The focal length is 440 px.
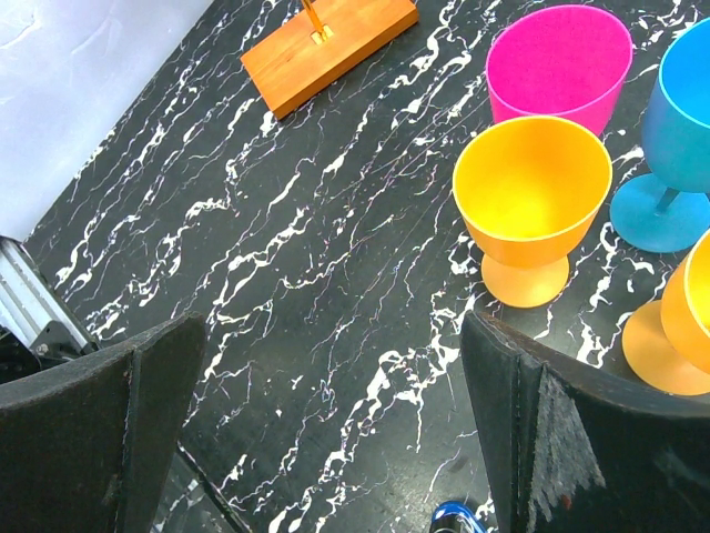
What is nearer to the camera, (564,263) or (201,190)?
(564,263)

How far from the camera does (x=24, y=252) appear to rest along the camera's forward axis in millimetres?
648

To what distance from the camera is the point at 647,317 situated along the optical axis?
0.348 meters

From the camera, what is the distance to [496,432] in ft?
0.380

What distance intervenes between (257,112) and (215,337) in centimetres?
29.5

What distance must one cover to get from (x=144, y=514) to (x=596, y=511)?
0.099m

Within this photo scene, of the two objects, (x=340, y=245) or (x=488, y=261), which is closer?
(x=488, y=261)

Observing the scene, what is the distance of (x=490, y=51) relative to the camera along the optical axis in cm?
28.2

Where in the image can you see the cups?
(526, 239)

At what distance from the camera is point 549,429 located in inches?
3.41

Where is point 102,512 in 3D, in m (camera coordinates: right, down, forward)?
(-0.051, 0.048, 0.086)

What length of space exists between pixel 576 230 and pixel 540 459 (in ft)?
0.590

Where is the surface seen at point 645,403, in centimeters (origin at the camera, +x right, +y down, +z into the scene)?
(4.7, 2.2, 7.1)

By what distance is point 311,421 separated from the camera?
417 millimetres

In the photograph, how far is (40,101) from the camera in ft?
1.991

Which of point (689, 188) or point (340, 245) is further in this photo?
point (340, 245)

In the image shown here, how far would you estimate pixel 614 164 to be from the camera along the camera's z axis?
0.398 m

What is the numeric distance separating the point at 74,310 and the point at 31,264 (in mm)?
135
